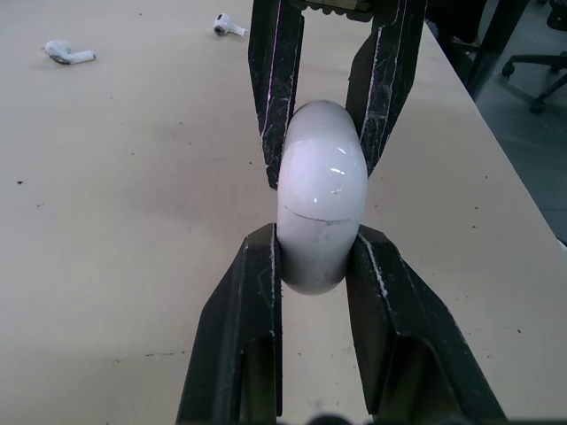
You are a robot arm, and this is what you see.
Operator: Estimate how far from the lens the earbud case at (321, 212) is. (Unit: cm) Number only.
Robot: 7.2
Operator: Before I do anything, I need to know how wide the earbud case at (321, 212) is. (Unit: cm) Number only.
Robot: 1.9
